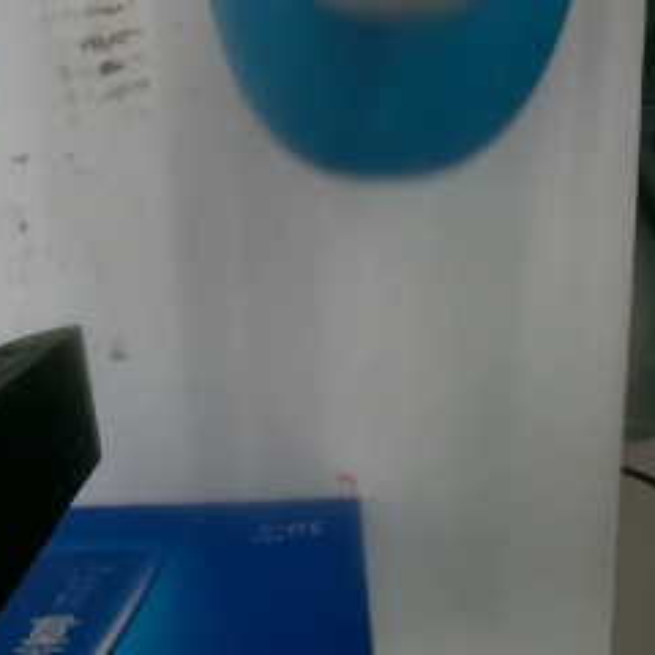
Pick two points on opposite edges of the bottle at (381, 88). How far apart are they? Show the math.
Real size ≈ 13.0 cm
Endpoints: (241, 88), (530, 88)
Size in pixels = 530 - 241 = 289 px
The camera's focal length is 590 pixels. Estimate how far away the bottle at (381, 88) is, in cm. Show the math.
Distance from the camera = focal length · real size / size in pixels = 590 · 13.0 / 289 = 26.5 cm
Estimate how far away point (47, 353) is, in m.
0.08
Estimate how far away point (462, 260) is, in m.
0.28
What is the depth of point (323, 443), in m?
0.31
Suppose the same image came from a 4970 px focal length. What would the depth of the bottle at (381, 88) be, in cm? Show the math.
Distance from the camera = focal length · real size / size in pixels = 4970 · 13.0 / 289 = 223.6 cm
